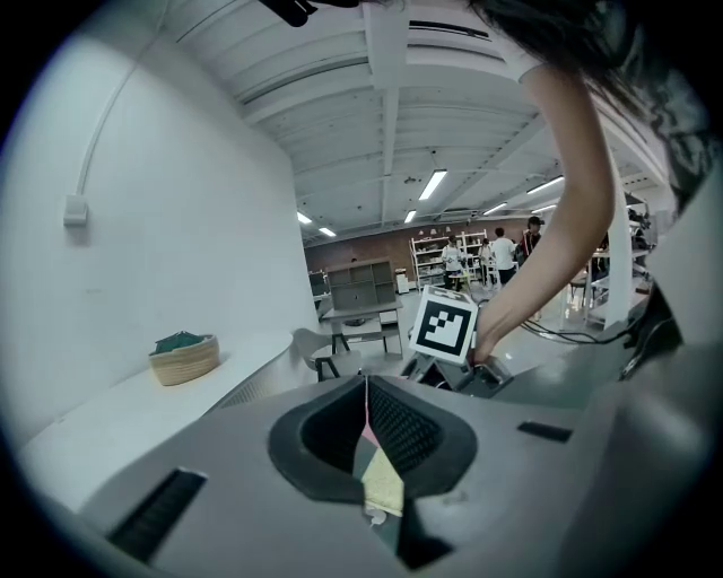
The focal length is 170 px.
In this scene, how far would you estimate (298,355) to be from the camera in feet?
4.954

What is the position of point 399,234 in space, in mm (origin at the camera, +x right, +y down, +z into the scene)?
(1045, -1634, 4688)

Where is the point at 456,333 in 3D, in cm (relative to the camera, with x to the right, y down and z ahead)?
(10.4, 4.7, 17.1)

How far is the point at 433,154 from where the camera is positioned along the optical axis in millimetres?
2178

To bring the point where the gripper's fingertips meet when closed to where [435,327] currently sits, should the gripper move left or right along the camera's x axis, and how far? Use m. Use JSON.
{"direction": "right", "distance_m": 0.073}

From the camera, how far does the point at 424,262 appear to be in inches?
189.62

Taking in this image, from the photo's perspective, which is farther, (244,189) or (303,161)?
(303,161)

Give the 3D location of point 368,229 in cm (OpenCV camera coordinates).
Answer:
(17.1, -177.0, 473.4)

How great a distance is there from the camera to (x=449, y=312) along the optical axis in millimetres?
177

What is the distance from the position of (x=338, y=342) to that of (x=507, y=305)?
5.514 feet

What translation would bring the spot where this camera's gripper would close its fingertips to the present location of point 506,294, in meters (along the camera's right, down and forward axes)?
(0.180, -0.049, 0.074)

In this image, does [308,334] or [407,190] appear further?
[407,190]

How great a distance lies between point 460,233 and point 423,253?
4.587ft

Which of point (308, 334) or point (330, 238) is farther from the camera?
point (330, 238)

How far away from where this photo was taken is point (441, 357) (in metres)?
0.173

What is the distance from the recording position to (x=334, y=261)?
15.798ft

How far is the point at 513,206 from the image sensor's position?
4.019m

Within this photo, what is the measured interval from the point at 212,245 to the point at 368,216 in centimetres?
418.0

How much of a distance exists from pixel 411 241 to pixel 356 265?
2.999 m

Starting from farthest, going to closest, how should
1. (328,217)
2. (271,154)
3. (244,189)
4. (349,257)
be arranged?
(349,257)
(328,217)
(271,154)
(244,189)

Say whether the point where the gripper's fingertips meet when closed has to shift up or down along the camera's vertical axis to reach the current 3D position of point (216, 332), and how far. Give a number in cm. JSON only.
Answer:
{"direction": "down", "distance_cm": 16.3}

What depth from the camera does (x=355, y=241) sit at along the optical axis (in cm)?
482.5

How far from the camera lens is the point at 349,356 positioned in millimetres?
1573

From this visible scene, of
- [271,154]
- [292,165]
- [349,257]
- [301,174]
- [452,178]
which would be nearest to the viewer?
[271,154]

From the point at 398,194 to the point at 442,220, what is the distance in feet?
5.838

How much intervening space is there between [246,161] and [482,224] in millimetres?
5943

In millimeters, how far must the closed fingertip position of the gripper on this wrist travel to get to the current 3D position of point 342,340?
1655
